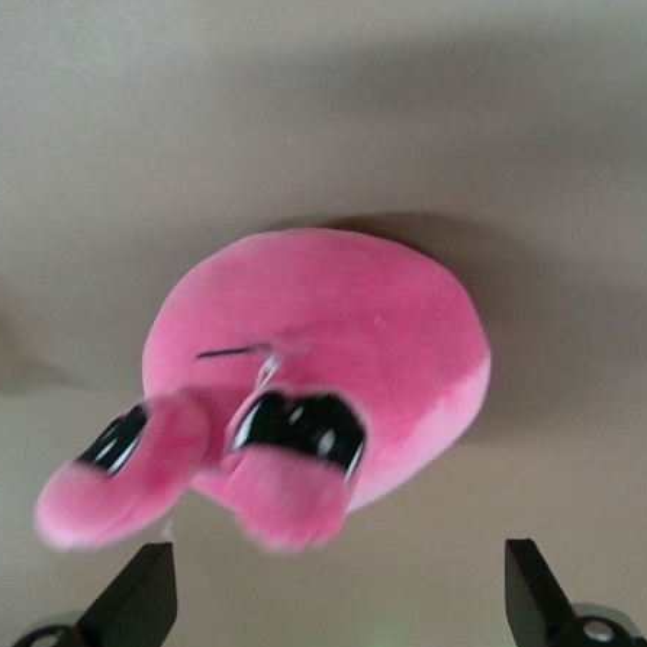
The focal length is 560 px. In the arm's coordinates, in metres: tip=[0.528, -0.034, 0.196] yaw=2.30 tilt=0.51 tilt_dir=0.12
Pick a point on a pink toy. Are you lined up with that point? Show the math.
Pink toy: pixel (360, 343)
Spot straight below the gripper: (458, 285)
Error right in the image ≈ -0.025 m
Error up in the image ≈ 0.014 m, after correcting for the viewing angle (in raw pixels, the point is below the landing spot)
Image right, in the arm's axes = (cos(yaw), sin(yaw)) = (cos(2.30), sin(2.30)) = (-0.666, 0.746)
Image up, in the arm's axes = (-sin(yaw), cos(yaw)) = (-0.746, -0.666)
Move = error right * image right + error up * image up = -0.025 * (-0.666, 0.746) + 0.014 * (-0.746, -0.666) = (0.006, -0.028) m
Target = tip + move = (0.528, -0.034) + (0.006, -0.028) = (0.534, -0.062) m
Length of the move = sqrt(0.006^2 + (-0.028)^2) = 0.029 m
Lined up (within 0.02 m)? 0.029 >= 0.02, so no
